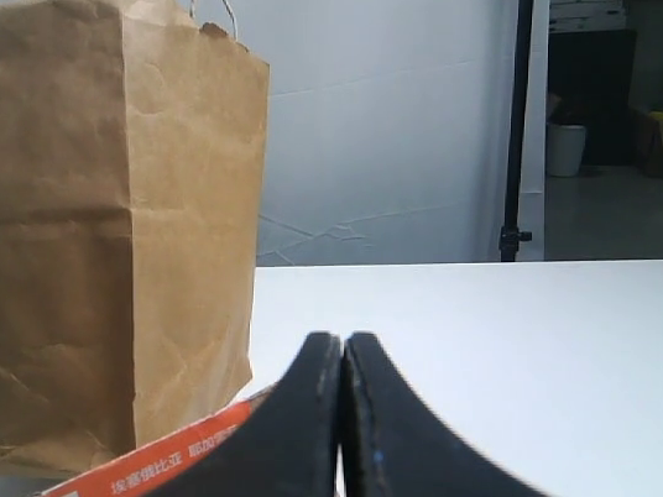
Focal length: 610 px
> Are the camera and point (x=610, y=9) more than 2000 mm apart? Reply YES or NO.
YES
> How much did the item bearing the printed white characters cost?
The price of that item cannot be determined from the photograph.
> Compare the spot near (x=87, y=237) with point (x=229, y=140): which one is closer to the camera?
The spot near (x=87, y=237)
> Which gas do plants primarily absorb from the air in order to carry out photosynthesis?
Plants primarily absorb carbon dioxide from the air for photosynthesis.
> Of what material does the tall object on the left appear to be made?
Brown paper.
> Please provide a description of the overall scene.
A tall brown bag with a handle stands on the left side of a white surface, and an orange-red item with white printed characters lies in front of it. The dark fingers of a gripper extend into the view from the bottom. Behind the surface are a pale backdrop, a dark vertical pole and, further back on the right, a light-coloured bin.
